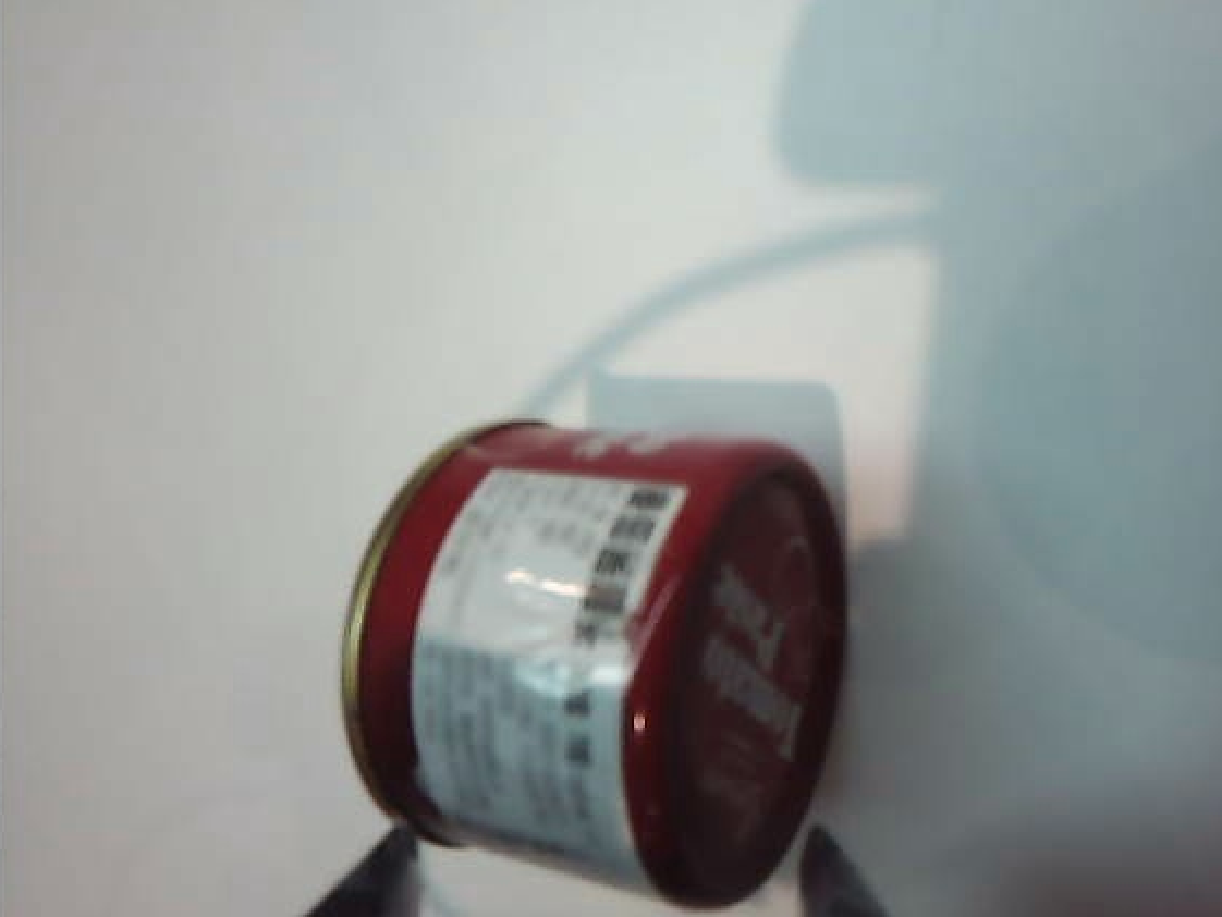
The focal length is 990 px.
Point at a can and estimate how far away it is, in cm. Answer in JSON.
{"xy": [595, 619], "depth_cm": 9.0}
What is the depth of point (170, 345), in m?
0.192
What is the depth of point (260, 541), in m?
0.190
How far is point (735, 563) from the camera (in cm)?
9.8
